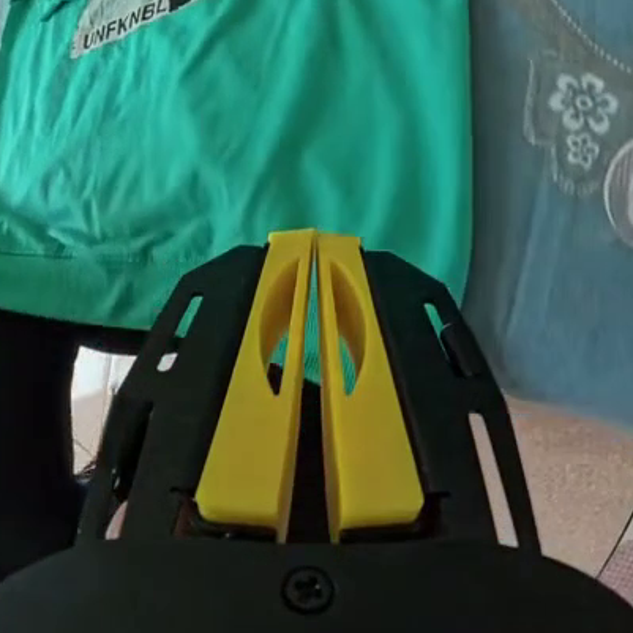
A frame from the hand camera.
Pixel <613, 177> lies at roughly 23 cm from the camera.
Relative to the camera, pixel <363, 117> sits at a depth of 29 cm.
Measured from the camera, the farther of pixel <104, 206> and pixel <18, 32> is pixel <18, 32>.
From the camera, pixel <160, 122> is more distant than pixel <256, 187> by 6 cm.
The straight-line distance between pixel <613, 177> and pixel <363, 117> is 17 cm.
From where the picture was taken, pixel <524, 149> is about 25 cm away.
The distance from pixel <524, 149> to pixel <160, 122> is 31 cm.
